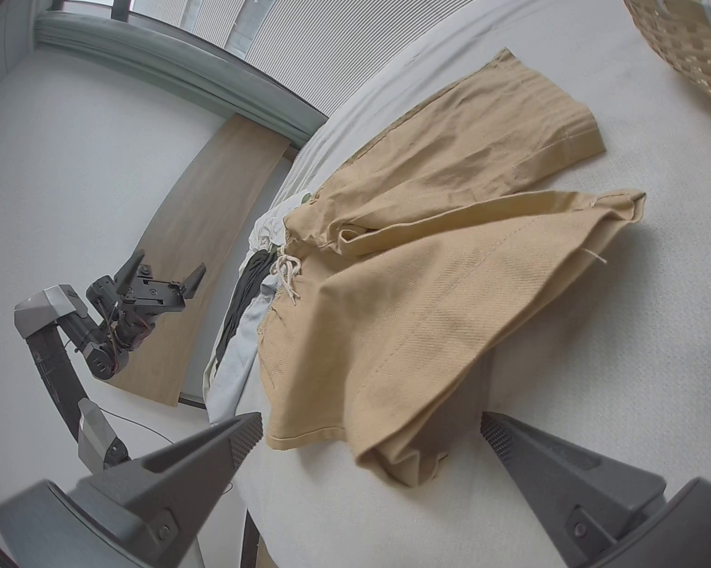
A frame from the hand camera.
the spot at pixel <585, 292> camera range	0.076 metres
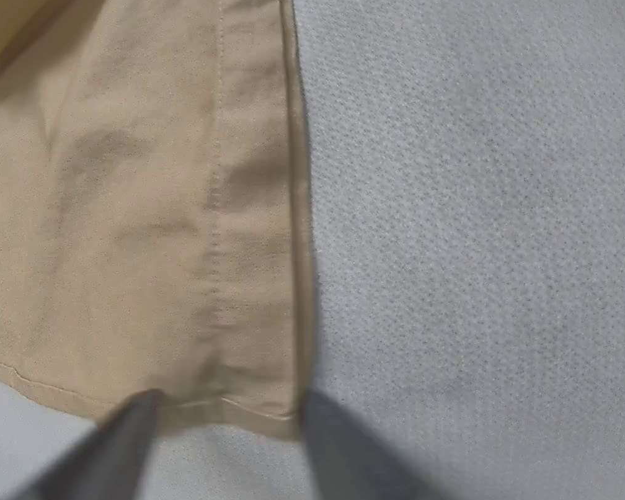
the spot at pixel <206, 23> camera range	0.086 metres
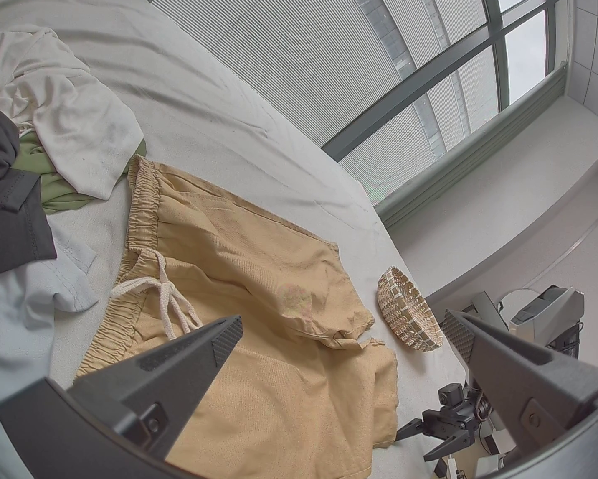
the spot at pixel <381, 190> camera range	1.788 metres
